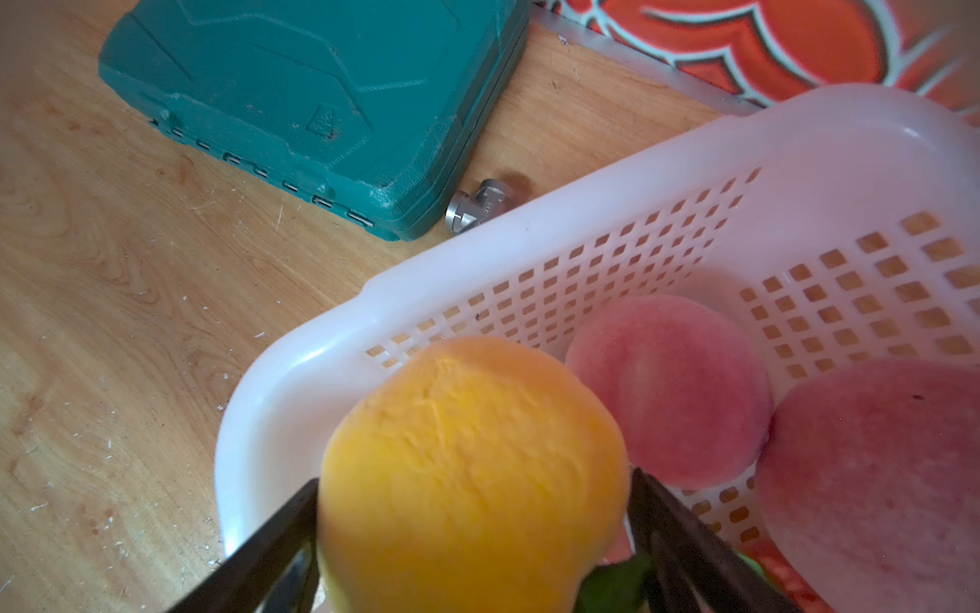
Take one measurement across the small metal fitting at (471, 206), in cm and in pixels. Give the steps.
Actual size ≈ 4.7 cm
Edge pixels: (444, 218), (512, 189)
Size in the image = sqrt((512 - 444)^2 + (218 - 189)^2) = 74 px
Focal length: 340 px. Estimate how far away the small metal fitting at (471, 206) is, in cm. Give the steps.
Distance = focal length * actual size / size in the image = 340 * 4.7 / 74 = 21.6 cm
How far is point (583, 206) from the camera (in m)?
0.12
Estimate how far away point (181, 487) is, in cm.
21.2
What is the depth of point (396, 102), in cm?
19.6
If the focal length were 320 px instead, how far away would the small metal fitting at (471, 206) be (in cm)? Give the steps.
Distance = focal length * actual size / size in the image = 320 * 4.7 / 74 = 20.3 cm
